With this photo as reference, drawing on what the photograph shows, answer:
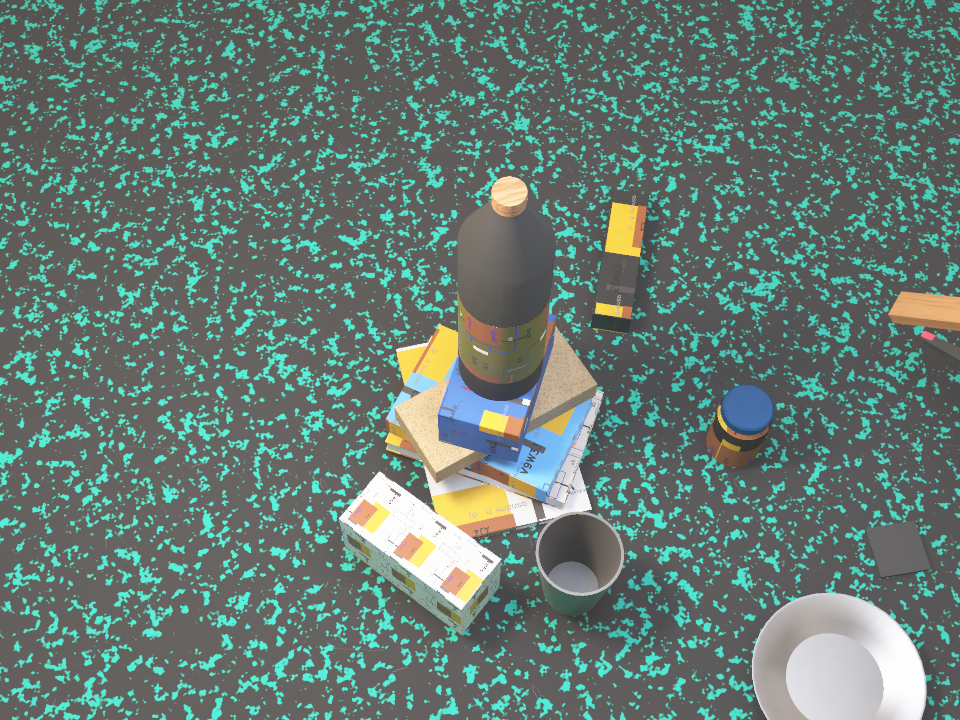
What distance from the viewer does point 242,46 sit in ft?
5.871

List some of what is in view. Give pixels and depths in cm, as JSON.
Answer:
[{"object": "tile", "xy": [897, 549], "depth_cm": 146.3}]

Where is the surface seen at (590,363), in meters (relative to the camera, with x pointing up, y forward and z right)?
(-0.004, 1.572, 0.131)

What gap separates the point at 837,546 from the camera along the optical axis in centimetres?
146.9

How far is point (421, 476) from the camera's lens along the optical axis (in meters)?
1.502

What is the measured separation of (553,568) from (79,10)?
101.3cm

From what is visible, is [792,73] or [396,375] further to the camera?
[792,73]

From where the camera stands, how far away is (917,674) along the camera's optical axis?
4.542 ft

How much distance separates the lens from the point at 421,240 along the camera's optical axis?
1.649 metres

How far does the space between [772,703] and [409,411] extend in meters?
0.486

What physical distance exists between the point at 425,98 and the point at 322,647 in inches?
29.16

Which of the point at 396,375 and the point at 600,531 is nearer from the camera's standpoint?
the point at 600,531

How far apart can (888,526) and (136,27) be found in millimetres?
1166

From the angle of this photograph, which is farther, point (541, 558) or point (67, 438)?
point (67, 438)

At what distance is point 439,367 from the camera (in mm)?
1493

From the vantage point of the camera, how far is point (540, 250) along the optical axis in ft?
3.787

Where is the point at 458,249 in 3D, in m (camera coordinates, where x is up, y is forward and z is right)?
(0.098, 1.174, -0.019)

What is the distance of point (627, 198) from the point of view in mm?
1638
